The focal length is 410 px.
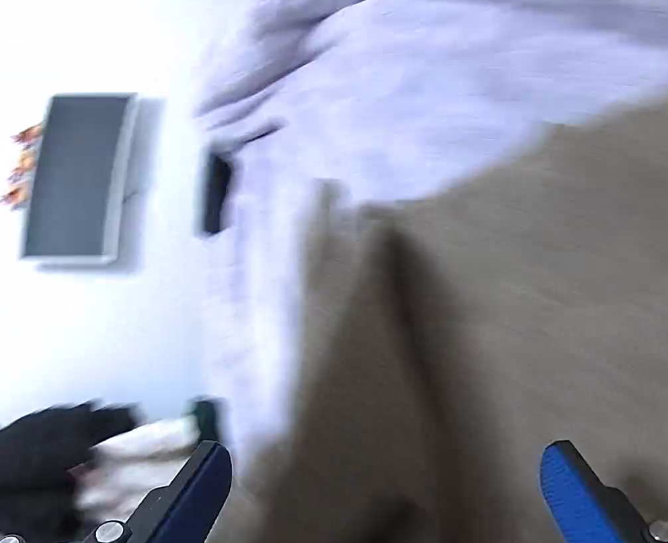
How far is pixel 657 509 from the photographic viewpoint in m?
0.096

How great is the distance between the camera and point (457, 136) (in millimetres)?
233

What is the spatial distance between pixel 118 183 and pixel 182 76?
1.836 feet

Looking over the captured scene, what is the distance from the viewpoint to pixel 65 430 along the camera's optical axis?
3.550ft

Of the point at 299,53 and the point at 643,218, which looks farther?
the point at 299,53

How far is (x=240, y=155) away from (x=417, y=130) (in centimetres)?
54.2

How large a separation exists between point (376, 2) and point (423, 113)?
0.531 ft

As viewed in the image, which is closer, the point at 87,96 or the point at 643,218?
the point at 643,218

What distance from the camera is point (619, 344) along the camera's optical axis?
12.7 cm

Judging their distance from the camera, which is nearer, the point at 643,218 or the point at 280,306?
the point at 643,218

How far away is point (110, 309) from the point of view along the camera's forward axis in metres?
1.469

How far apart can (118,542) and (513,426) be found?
0.163m

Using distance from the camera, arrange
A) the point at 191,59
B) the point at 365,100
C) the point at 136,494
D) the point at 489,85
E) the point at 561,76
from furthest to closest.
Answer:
1. the point at 191,59
2. the point at 136,494
3. the point at 365,100
4. the point at 489,85
5. the point at 561,76

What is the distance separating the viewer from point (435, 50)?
24.7cm

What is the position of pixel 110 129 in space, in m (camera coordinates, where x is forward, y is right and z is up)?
(1.459, -0.943, 0.620)

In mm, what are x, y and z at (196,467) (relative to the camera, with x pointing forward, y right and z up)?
(92, -37, -48)

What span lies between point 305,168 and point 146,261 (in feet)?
4.321

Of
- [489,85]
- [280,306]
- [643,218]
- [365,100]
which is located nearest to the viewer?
[643,218]

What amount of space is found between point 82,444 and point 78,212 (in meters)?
0.878

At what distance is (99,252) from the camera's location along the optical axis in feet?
4.702

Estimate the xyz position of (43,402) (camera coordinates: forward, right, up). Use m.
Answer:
(1.306, -1.219, -0.472)

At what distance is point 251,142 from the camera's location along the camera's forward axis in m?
0.674

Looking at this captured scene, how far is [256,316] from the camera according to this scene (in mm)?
588
